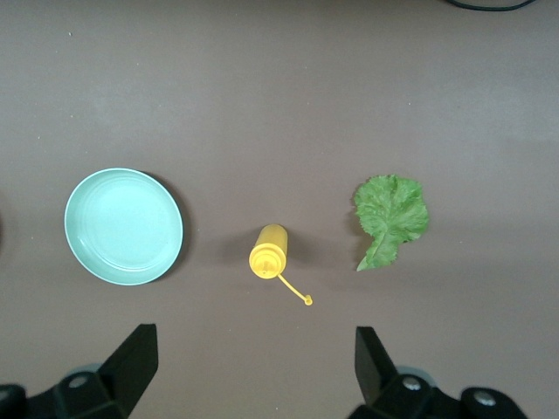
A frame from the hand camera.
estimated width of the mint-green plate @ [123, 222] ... 196 millimeters
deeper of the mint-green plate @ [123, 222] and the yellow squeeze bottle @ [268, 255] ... The mint-green plate
